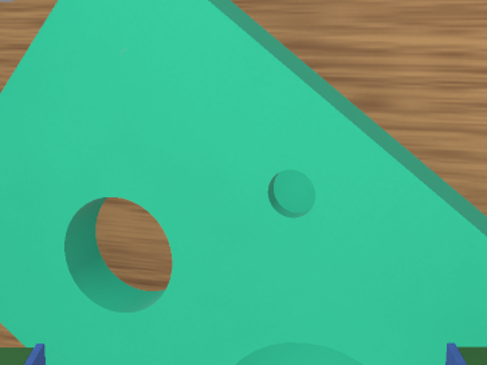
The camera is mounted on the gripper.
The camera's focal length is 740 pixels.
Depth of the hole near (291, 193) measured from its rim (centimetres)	0.4
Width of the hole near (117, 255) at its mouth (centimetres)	2.7
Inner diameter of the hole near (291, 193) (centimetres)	1.0
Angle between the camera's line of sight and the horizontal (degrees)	66
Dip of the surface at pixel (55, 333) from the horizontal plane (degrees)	0
